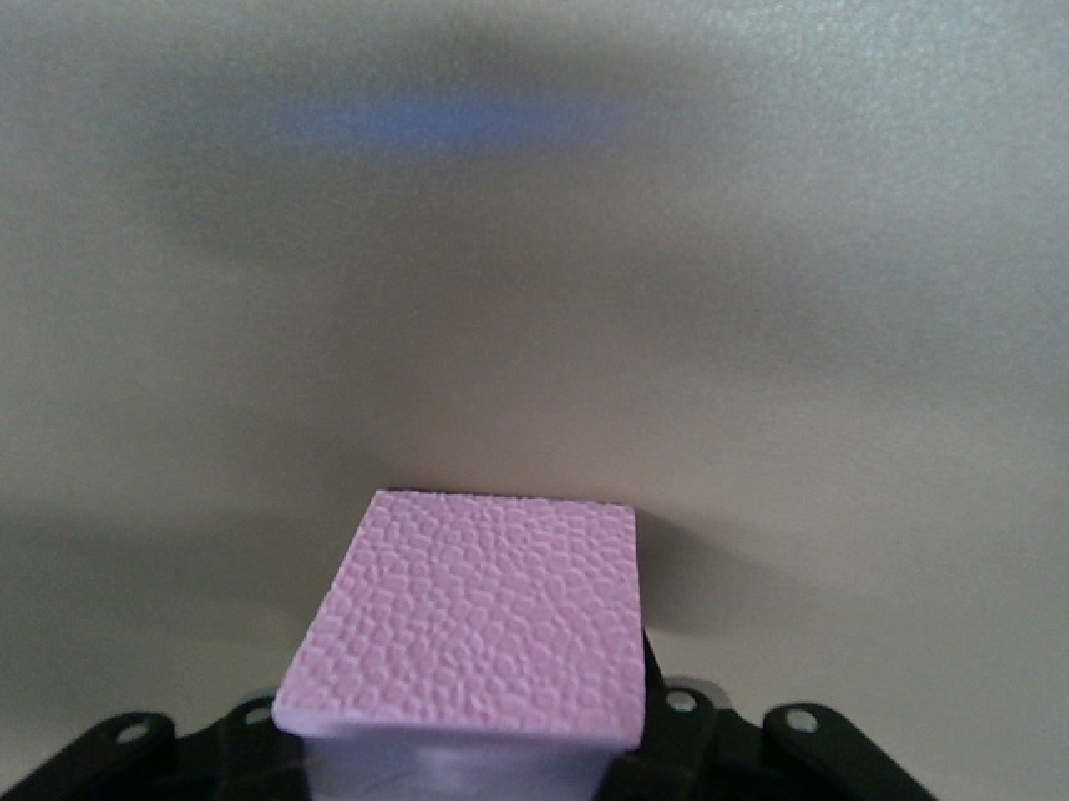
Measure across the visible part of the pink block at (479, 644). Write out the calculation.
Physical size ≈ 5.7 cm
Endpoints: (303, 644), (640, 644)
Apparent size = 640 - 303 = 337 px
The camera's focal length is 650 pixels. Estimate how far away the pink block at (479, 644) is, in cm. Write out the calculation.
Depth = focal length * physical size / apparent size = 650 * 5.7 / 337 = 11.0 cm
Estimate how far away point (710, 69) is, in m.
0.10
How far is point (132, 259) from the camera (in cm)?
12.9
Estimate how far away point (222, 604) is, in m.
0.17
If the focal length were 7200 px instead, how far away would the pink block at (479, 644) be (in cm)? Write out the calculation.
Depth = focal length * physical size / apparent size = 7200 * 5.7 / 337 = 121.8 cm
